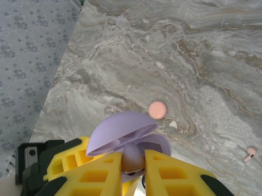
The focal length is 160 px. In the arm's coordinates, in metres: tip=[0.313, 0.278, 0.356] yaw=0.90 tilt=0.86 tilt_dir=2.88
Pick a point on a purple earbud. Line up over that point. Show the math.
Purple earbud: pixel (133, 153)
Spot straight below the gripper: (133, 158)
Offset right in the image: about 0.002 m
Offset up in the image: about 0.003 m
Image right, in the arm's axes = (cos(yaw), sin(yaw)) = (cos(0.90), sin(0.90)) = (0.622, 0.783)
Image up, in the arm's axes = (-sin(yaw), cos(yaw)) = (-0.783, 0.622)
Move = offset right * image right + offset up * image up = 0.002 * (0.622, 0.783) + 0.003 * (-0.783, 0.622) = (-0.001, 0.003) m
Goal = tip + move = (0.313, 0.278) + (-0.001, 0.003) = (0.312, 0.281) m
Length of the move = sqrt((-0.001)^2 + 0.003^2) = 0.003 m
Lined up already (within 0.02 m)? 0.003 < 0.02, so yes
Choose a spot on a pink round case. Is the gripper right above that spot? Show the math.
Pink round case: pixel (157, 110)
Spot straight below the gripper: (133, 158)
Offset right in the image: about -0.071 m (as if seen from straight overhead; perspective puts the point's pixel right of the landing spot)
Offset up in the image: about 0.109 m
Image right, in the arm's axes = (cos(yaw), sin(yaw)) = (cos(0.90), sin(0.90)) = (0.622, 0.783)
Image up, in the arm's axes = (-sin(yaw), cos(yaw)) = (-0.783, 0.622)
Move = offset right * image right + offset up * image up = -0.071 * (0.622, 0.783) + 0.109 * (-0.783, 0.622) = (-0.130, 0.012) m
Goal = tip + move = (0.313, 0.278) + (-0.130, 0.012) = (0.183, 0.290) m
Length of the move = sqrt((-0.130)^2 + 0.012^2) = 0.131 m
Lined up (within 0.02 m)? 0.131 >= 0.02, so no
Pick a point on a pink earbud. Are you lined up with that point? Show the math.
Pink earbud: pixel (249, 154)
Spot straight below the gripper: (133, 158)
Offset right in the image: about 0.115 m
Offset up in the image: about -0.005 m (as if seen from straight overhead; perspective puts the point's pixel above the landing spot)
Image right, in the arm's axes = (cos(yaw), sin(yaw)) = (cos(0.90), sin(0.90)) = (0.622, 0.783)
Image up, in the arm's axes = (-sin(yaw), cos(yaw)) = (-0.783, 0.622)
Move = offset right * image right + offset up * image up = 0.115 * (0.622, 0.783) + (-0.005) * (-0.783, 0.622) = (0.075, 0.087) m
Goal = tip + move = (0.313, 0.278) + (0.075, 0.087) = (0.388, 0.365) m
Length of the move = sqrt(0.075^2 + 0.087^2) = 0.115 m
Lined up (within 0.02 m)? 0.115 >= 0.02, so no
